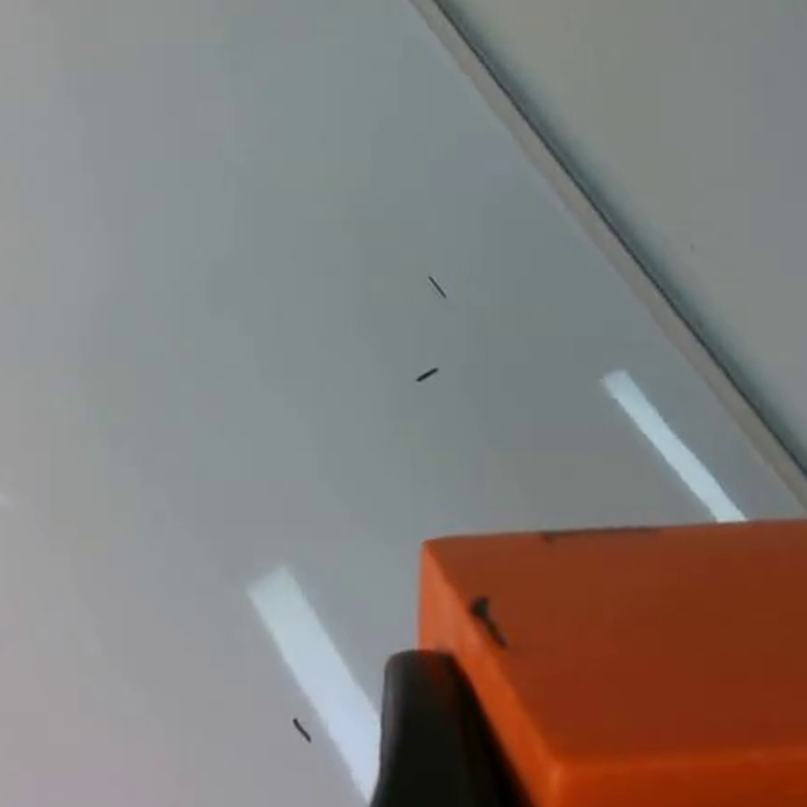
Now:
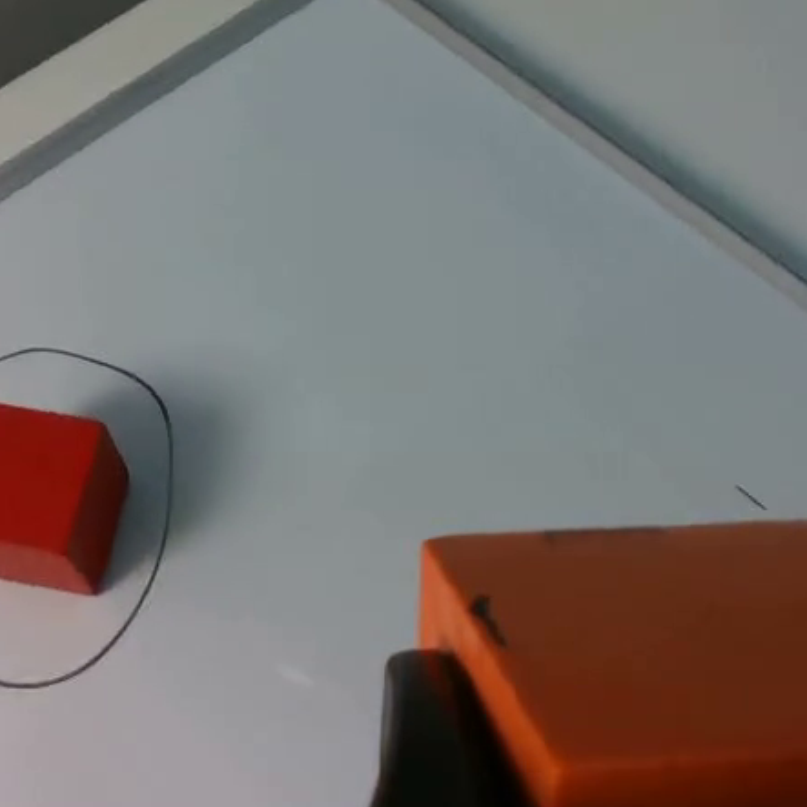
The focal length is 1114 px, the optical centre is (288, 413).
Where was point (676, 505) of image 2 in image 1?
[372, 287]
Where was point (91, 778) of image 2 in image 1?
out of view
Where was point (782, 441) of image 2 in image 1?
[471, 255]
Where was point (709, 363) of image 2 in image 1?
[428, 178]
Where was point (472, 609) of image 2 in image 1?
on the gripper
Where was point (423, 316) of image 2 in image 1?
[186, 71]
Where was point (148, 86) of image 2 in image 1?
out of view
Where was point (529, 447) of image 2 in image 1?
[258, 210]
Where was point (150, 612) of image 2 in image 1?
out of view
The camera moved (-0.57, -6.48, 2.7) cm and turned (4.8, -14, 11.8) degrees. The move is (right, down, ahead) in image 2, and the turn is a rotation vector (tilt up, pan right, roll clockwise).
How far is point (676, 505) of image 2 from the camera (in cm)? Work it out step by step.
Match in image 1: (372, 287)
Lens distortion: small
Without the rotation = (372, 287) rotated by (-4.8, 14, -11.8) degrees = (634, 333)
Parallax in y = 333 − 505 = -172 px
Pixels from centre = 333 − 413 = -80 px
Depth = (focal length × move down − pixels from centre × move ahead) / parallax = (1114 × (-6.48) − (-80) × 2.7) / (-172) = (-7218.72 − (-216)) / (-172) = -7002.72 / (-172) = 40.7 cm
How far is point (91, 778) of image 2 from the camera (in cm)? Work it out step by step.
Match in image 1: out of view, so can't triangulate
Depth by eye ≈ 37.9 cm
